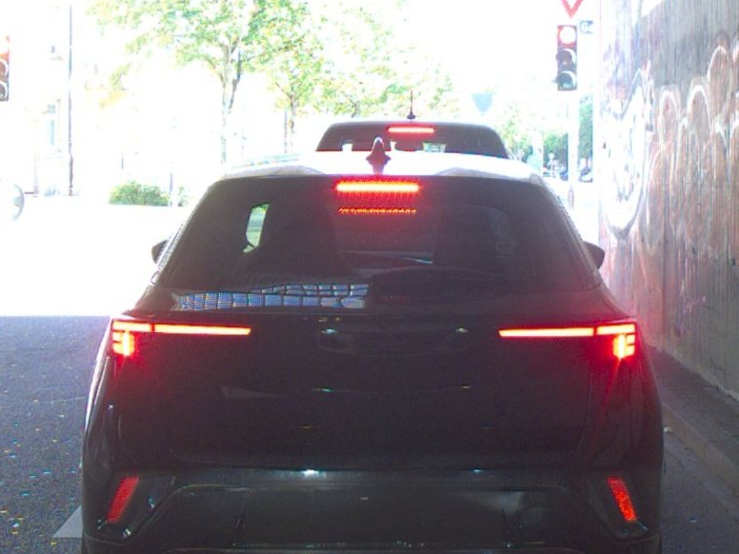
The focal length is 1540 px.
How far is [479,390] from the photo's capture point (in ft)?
14.3

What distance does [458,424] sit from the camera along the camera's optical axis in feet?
14.1

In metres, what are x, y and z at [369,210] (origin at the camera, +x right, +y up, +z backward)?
(0.00, 0.20, -4.78)

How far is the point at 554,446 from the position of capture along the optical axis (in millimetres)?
4264

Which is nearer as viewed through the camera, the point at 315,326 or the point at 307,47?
the point at 315,326

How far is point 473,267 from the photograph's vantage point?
4.51m

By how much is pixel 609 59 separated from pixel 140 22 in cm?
4219

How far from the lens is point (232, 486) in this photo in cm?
450

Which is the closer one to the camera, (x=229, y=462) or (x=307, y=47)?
(x=229, y=462)

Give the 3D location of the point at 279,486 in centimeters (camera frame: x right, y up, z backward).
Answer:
(-25, -56, -443)

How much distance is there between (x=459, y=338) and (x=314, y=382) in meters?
0.43

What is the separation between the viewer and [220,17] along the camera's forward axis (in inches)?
2143

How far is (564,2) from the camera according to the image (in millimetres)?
19434

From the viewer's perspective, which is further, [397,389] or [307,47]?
[307,47]

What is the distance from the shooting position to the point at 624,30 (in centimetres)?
1416

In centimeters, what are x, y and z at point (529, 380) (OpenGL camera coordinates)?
(46, -28, -446)

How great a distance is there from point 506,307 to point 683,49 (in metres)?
7.50

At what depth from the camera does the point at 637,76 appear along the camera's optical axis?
1342cm

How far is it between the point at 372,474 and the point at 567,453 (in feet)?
1.77

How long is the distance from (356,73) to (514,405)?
64599mm

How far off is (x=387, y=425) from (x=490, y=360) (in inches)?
13.4
